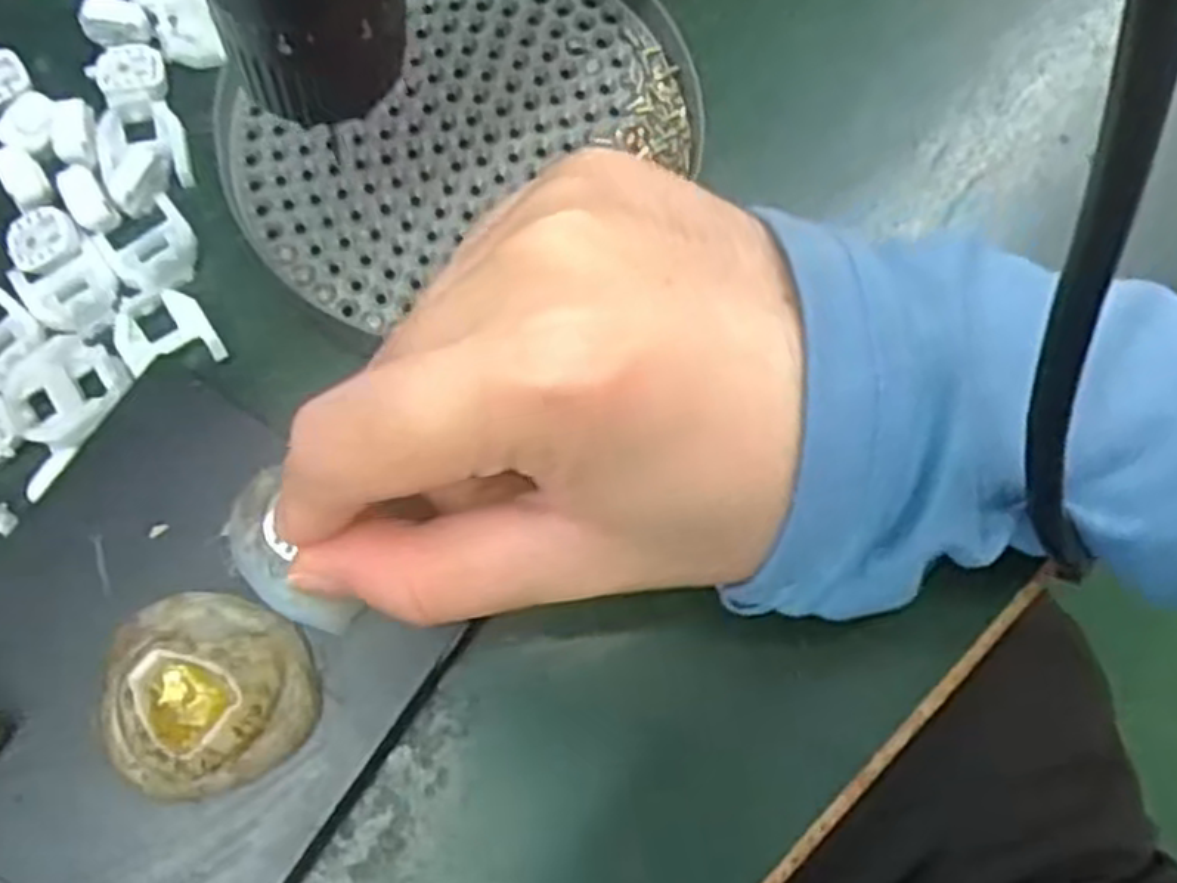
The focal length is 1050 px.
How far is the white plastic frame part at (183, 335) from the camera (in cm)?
25.3
